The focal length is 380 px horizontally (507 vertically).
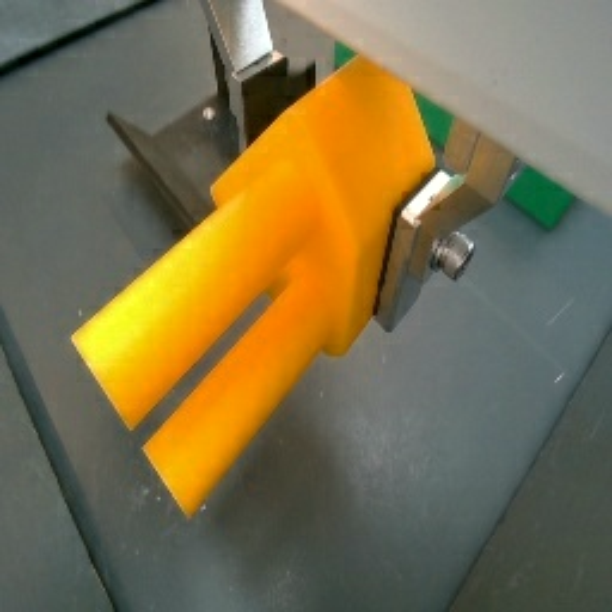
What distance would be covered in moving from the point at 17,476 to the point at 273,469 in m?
0.13

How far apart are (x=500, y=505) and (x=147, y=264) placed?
0.25m

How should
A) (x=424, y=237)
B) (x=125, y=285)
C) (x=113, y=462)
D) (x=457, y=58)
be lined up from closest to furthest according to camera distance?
(x=457, y=58) < (x=424, y=237) < (x=113, y=462) < (x=125, y=285)

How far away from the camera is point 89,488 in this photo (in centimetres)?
20.1

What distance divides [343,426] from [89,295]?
0.18 meters

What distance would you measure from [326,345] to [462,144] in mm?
65

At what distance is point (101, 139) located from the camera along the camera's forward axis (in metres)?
0.33

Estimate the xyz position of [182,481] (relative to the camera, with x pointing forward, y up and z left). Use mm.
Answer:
(100, -35, 31)

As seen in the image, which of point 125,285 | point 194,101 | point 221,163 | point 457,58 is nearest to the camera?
point 457,58

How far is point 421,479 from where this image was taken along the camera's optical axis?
203mm

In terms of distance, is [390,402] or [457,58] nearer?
[457,58]

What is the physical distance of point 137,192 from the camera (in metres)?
0.30

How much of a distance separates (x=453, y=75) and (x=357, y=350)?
0.18 m

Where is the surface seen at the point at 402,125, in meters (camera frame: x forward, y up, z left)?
(0.120, 0.044, -0.033)

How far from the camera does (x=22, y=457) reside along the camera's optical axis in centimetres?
19.1

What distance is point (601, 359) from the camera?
0.725 ft

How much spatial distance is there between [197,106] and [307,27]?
0.506ft

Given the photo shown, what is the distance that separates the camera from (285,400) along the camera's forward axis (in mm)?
222

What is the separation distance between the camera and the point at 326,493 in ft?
0.66

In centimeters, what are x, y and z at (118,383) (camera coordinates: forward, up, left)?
(8.4, -1.3, 4.1)

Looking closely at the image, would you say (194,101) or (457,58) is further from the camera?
(194,101)

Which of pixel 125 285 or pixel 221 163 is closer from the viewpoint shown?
pixel 125 285

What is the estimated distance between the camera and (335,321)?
127 millimetres
